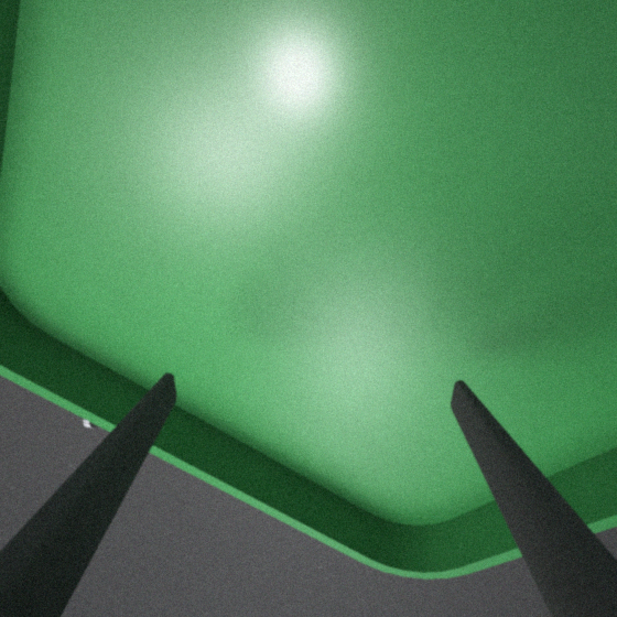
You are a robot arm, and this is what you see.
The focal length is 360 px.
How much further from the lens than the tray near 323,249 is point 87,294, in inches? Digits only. 1.3
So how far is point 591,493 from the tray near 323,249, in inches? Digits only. 6.8
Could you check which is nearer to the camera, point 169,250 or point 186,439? point 169,250
